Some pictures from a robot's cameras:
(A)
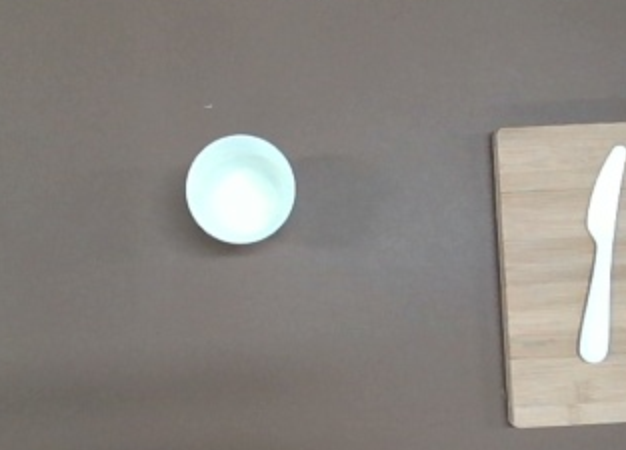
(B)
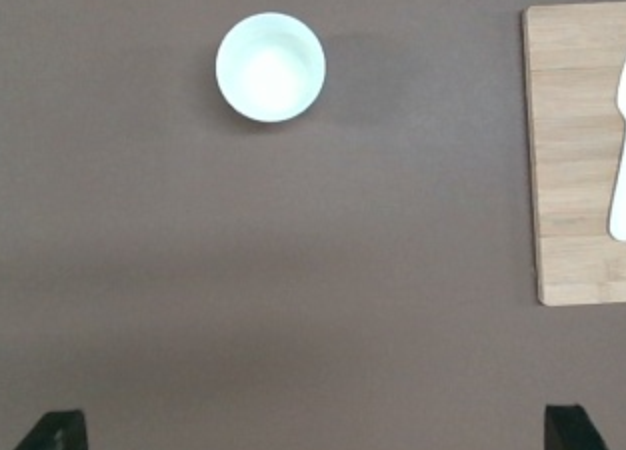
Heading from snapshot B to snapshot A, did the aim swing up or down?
up
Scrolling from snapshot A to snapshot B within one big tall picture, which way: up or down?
down
